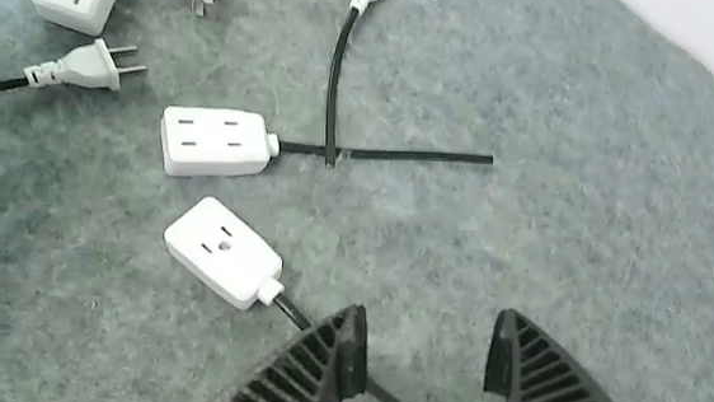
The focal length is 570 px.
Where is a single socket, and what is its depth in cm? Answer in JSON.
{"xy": [221, 252], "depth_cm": 26.0}
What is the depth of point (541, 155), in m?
0.39
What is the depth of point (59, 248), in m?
0.26
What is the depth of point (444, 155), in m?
0.35
